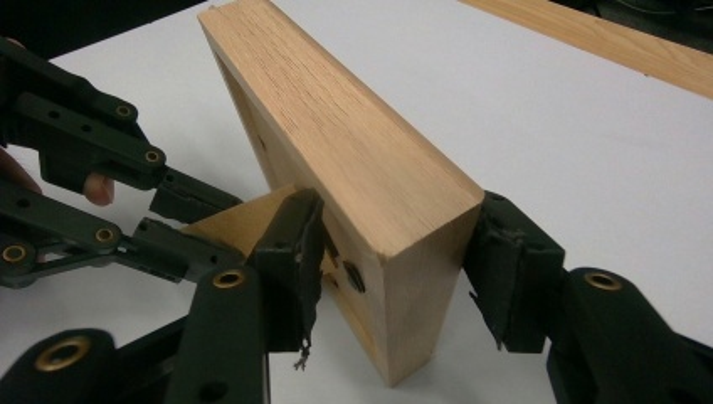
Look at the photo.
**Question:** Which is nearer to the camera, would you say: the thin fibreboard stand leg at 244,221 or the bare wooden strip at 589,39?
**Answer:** thin fibreboard stand leg

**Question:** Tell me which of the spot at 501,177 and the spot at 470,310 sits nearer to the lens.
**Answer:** spot at 470,310

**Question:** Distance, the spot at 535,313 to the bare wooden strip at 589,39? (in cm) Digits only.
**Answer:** 37.2

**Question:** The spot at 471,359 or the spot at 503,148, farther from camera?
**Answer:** spot at 503,148

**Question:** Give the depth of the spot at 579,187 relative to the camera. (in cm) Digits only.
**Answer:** 21.7

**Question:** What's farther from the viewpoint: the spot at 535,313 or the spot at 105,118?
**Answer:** spot at 105,118

